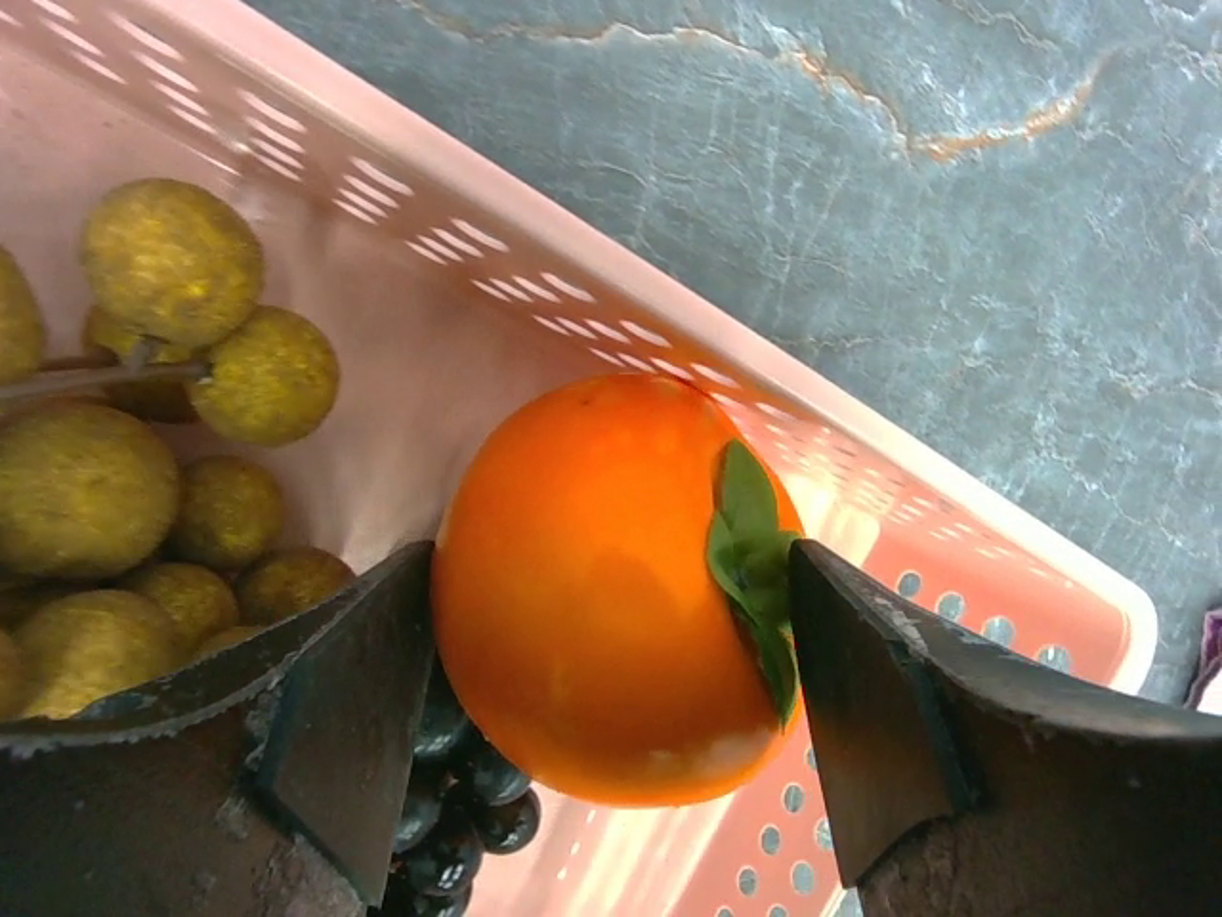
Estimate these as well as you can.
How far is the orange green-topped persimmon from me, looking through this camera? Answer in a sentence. From the viewpoint of this photo, the orange green-topped persimmon is 11.9 cm away.
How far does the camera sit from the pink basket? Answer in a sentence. The picture puts the pink basket at a depth of 11.5 cm.
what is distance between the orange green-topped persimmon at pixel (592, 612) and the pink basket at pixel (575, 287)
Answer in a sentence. The distance of the orange green-topped persimmon from the pink basket is about 5.1 cm.
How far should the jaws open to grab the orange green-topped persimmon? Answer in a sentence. Side to side, the width of the orange green-topped persimmon is about 6.4 cm.
